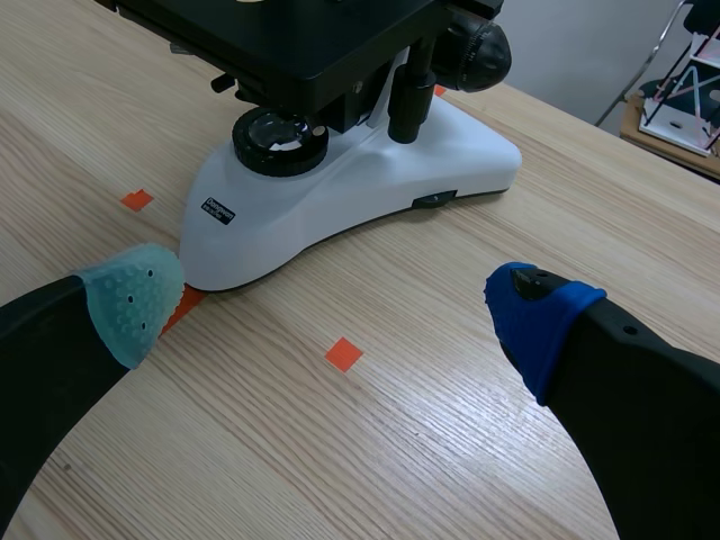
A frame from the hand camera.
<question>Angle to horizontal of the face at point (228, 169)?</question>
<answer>About 29°.</answer>
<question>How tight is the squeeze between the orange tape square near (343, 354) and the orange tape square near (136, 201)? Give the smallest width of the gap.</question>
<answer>About 8 inches.</answer>
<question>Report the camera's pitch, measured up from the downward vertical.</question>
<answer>About 34°.</answer>
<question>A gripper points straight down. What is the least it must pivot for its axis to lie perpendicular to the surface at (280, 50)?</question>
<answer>About 2°.</answer>
